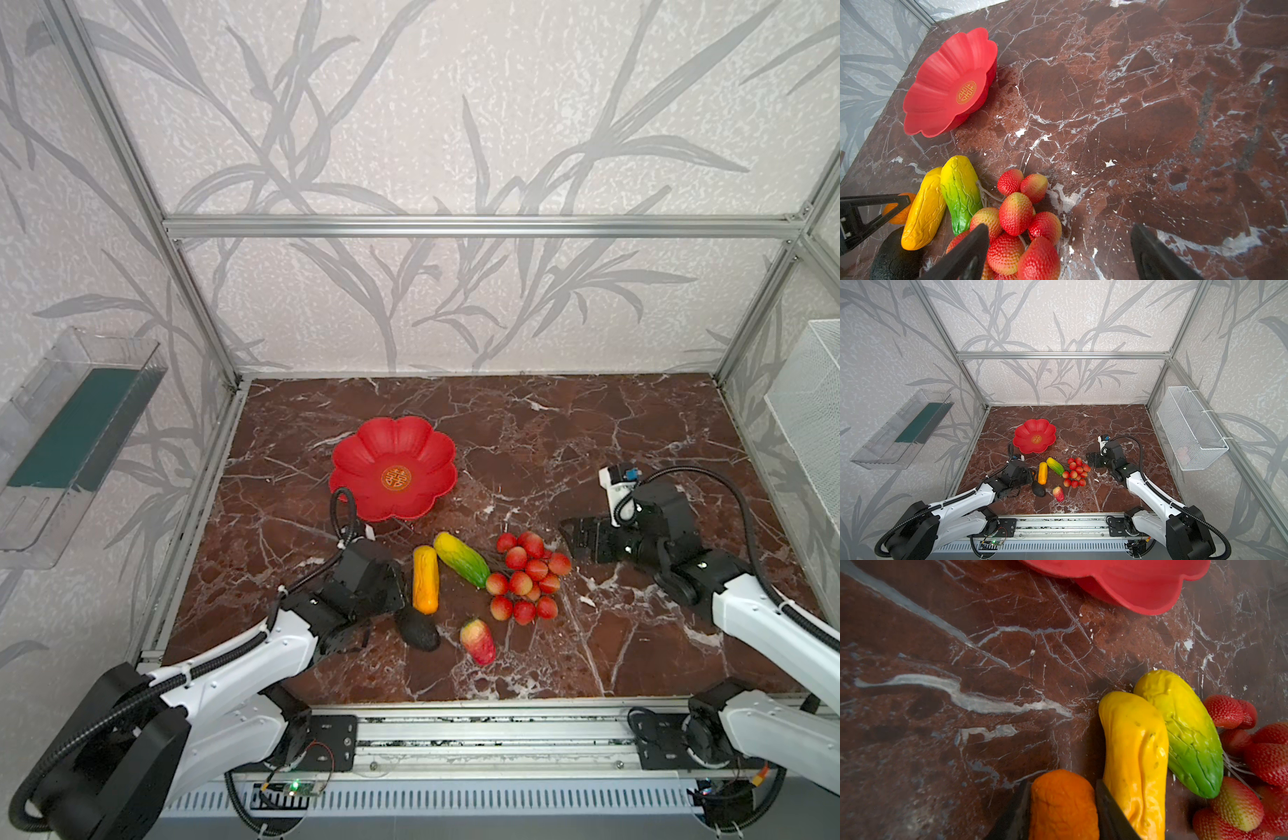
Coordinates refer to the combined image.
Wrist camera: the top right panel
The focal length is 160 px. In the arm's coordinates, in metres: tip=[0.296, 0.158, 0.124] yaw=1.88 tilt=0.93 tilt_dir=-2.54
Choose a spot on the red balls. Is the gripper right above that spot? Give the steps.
Red balls: at (1014, 213)
Going straight down, the gripper lands at: (1091, 221)
Error right in the image ≈ -0.064 m
Error up in the image ≈ 0.010 m
Image right, in the arm's axes = (cos(yaw), sin(yaw)) = (cos(1.88), sin(1.88)) = (-0.304, 0.953)
Image up, in the arm's axes = (-sin(yaw), cos(yaw)) = (-0.953, -0.304)
Move = error right × image right + error up × image up = -0.064 × (-0.304, 0.953) + 0.010 × (-0.953, -0.304) = (0.010, -0.064) m
Goal = tip + move = (0.296, 0.158) + (0.010, -0.064) = (0.306, 0.094) m
Length of the move = √(0.010² + (-0.064)²) = 0.065 m
Lined up (within 0.02 m)? 0.065 ≥ 0.02, so no
